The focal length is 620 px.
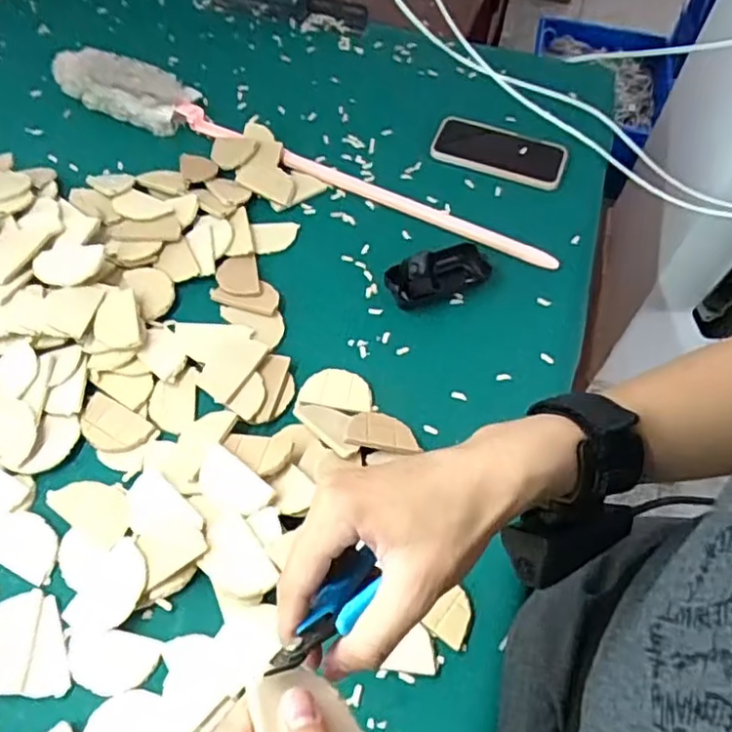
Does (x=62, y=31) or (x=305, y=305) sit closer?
(x=305, y=305)

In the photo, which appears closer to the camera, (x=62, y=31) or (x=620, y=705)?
(x=620, y=705)

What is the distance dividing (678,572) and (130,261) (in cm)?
58.6

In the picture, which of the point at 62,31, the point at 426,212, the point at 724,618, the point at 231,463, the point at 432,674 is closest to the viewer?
the point at 724,618

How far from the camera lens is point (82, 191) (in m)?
0.71

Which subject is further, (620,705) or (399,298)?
(399,298)

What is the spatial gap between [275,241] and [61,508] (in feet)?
1.12

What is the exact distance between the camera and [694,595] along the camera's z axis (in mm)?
226

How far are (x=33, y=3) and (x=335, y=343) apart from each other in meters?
0.76

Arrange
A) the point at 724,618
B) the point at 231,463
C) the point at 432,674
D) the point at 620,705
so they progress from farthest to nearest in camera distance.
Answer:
1. the point at 231,463
2. the point at 432,674
3. the point at 620,705
4. the point at 724,618

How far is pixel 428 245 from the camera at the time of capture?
2.229 feet

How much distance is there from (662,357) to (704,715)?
3.199 ft

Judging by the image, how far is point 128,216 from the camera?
68.1 centimetres

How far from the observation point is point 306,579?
0.26 metres

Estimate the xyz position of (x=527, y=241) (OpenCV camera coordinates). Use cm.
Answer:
(17.8, -13.7, 68.5)

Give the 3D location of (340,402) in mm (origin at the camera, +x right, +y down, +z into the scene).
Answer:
(-24, 34, 580)

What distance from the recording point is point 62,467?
53.7 cm

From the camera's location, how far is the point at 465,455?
0.28 m

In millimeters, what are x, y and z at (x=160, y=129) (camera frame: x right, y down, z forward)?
(-256, -294, 771)

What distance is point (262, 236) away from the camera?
684 mm

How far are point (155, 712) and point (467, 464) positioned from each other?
32.3 centimetres

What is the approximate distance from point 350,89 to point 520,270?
0.36m

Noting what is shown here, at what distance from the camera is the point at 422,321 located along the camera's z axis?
25.09 inches
